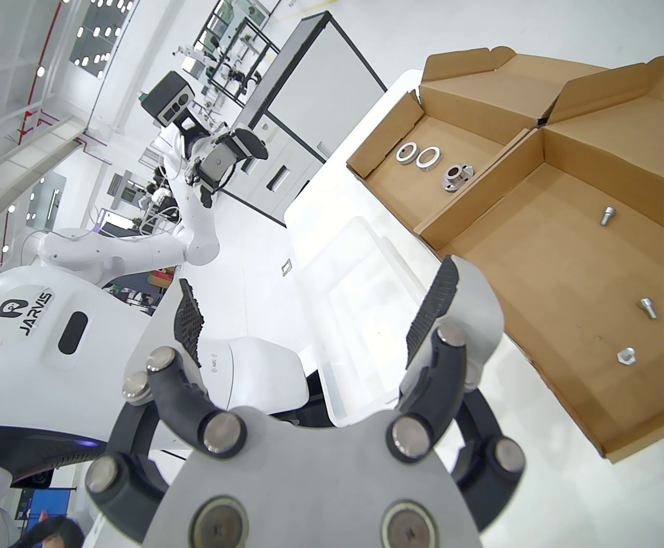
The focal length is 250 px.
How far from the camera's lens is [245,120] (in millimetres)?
988

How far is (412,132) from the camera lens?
57.8cm

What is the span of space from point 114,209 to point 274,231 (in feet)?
15.012

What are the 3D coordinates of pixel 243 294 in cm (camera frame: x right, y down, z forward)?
(-80.4, 30.8, 272.8)

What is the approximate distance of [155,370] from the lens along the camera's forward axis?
75mm

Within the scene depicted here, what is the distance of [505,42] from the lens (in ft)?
4.257

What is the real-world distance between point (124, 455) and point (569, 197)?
482 mm

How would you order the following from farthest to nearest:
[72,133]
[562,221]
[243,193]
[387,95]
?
[72,133]
[243,193]
[387,95]
[562,221]

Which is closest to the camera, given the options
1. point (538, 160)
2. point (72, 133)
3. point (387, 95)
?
point (538, 160)

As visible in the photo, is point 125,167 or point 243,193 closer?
point 243,193

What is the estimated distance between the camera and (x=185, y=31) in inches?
171.97

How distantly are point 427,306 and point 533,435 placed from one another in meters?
0.313

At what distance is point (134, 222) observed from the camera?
4.872 meters

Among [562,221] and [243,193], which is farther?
[243,193]

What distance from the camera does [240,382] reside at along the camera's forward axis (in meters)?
0.483

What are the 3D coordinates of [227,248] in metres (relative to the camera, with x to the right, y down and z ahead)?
(-1.291, -0.259, 3.618)

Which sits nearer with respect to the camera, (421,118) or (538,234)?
(538,234)

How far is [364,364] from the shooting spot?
1.460 ft

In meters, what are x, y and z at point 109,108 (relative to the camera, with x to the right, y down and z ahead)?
(-4.197, -3.231, 4.843)

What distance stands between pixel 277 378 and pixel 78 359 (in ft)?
1.090

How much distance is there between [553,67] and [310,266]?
2.131 ft

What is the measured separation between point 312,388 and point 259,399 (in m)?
0.156

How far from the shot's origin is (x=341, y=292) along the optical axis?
558 millimetres
